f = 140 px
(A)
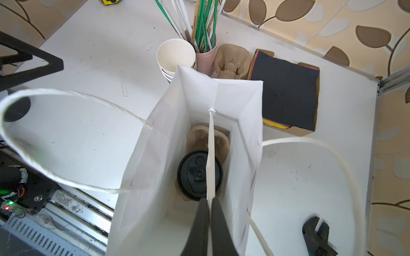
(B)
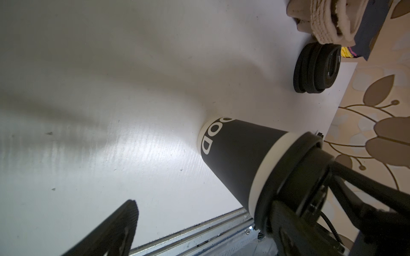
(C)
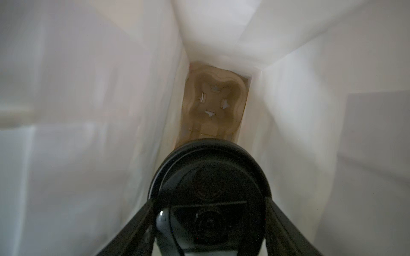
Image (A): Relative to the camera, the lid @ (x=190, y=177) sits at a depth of 263 mm.
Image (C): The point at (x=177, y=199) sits 84 mm from the camera.
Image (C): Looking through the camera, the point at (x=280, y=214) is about 80 mm away.
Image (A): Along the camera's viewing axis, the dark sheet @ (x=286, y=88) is 433 mm out.
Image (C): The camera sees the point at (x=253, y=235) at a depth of 86 mm.
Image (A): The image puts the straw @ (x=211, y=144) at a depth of 148 mm.
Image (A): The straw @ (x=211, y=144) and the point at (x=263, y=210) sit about 332 mm from each other.
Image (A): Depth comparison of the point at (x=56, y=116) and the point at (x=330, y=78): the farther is the point at (x=330, y=78).
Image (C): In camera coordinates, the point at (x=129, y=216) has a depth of 141 mm.
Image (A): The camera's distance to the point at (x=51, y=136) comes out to 404 mm.
